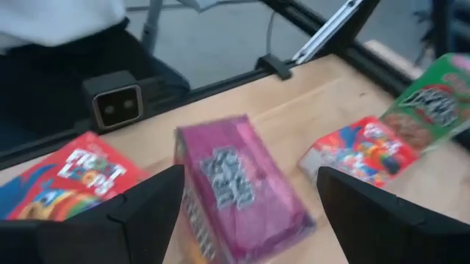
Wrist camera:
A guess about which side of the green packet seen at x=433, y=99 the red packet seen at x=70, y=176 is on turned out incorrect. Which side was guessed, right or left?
Right
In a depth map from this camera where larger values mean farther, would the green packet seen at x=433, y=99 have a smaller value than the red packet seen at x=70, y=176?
No
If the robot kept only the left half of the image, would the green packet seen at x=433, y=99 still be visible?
No
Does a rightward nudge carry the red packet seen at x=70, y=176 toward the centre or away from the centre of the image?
Toward the centre
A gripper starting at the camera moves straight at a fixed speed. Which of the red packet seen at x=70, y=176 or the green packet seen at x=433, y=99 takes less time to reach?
The red packet
